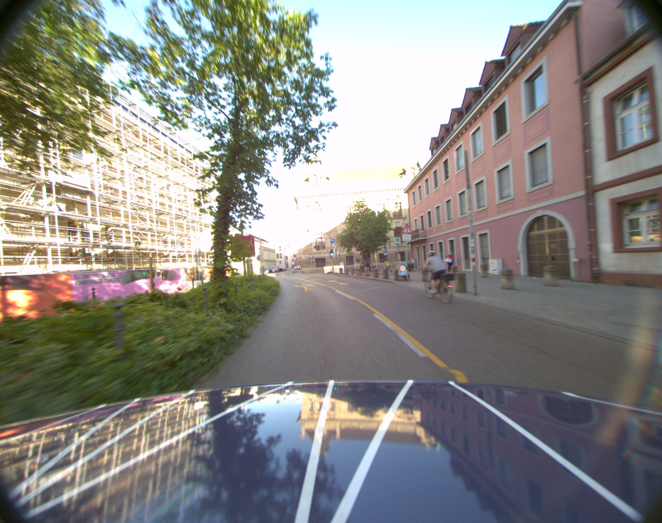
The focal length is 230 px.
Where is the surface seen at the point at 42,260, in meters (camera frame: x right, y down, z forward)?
(-20.24, -0.23, 16.21)

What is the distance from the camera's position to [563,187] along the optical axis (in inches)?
399

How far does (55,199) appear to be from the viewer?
15131 millimetres

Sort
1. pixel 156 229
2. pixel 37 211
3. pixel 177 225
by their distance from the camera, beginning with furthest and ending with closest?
pixel 177 225 → pixel 156 229 → pixel 37 211

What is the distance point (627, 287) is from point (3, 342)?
645 inches

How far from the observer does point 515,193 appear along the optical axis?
12.9m

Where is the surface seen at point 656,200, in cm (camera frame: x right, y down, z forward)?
(1010, -198, 724)

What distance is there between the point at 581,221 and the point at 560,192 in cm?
160

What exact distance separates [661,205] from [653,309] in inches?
143

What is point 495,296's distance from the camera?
28.9 feet

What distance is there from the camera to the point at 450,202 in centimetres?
2096

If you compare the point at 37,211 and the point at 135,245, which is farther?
the point at 135,245

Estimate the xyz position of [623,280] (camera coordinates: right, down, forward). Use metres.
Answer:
(10.19, 0.58, 8.13)

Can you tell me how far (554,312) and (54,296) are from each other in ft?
64.6

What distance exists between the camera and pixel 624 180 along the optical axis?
7.97 metres

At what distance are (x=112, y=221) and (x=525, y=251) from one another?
2885 cm

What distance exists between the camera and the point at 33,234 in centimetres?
1583

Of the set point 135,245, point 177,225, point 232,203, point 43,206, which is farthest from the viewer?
point 177,225

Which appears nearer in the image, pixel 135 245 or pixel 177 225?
pixel 135 245

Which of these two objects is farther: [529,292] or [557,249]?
[557,249]

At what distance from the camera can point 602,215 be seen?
28.5 ft

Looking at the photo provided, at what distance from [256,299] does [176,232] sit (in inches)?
908

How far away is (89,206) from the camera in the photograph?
17.6 m
